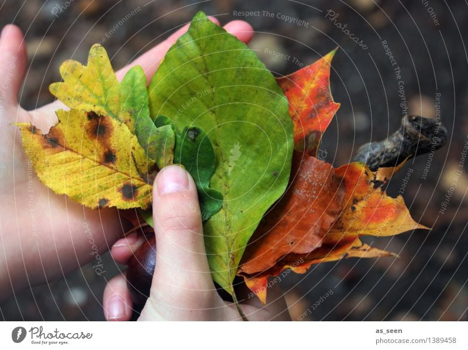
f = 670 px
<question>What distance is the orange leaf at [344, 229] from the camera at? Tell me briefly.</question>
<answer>Roughly 260 mm.</answer>
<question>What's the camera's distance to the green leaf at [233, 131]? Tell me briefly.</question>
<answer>It's roughly 255 mm from the lens.</answer>
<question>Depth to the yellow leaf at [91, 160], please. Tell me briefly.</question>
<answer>That's 253 mm.</answer>
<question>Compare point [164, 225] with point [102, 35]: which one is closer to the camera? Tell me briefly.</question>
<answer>It's point [164, 225].</answer>
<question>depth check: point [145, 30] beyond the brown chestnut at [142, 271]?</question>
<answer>yes</answer>
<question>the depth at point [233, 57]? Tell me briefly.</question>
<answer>About 248 mm.</answer>
